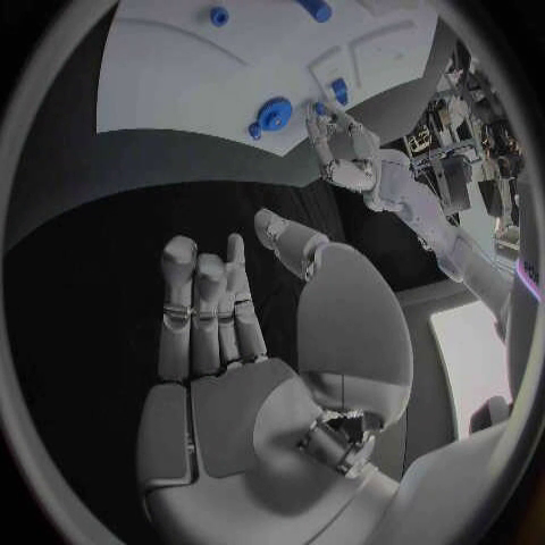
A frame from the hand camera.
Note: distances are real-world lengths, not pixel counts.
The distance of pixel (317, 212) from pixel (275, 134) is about 184.0 centimeters.
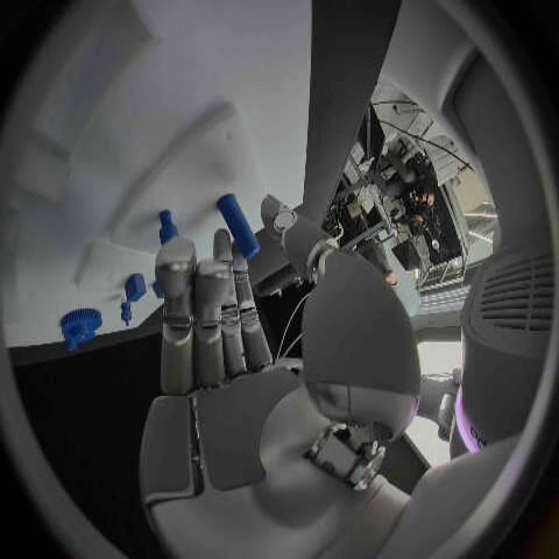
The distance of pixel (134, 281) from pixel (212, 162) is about 12.0 centimeters.
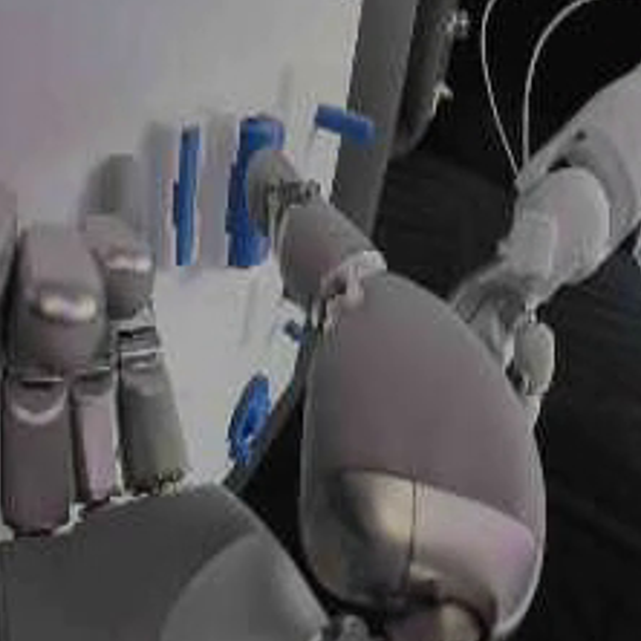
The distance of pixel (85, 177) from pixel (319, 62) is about 19.5 centimeters.
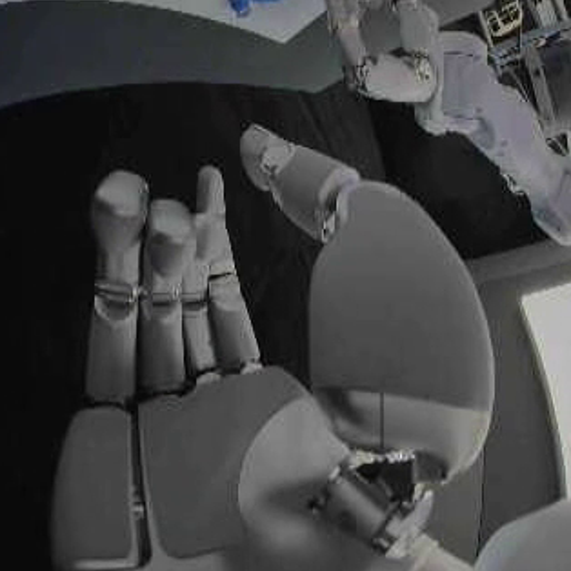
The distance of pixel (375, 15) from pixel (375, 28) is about 7.2 centimeters.
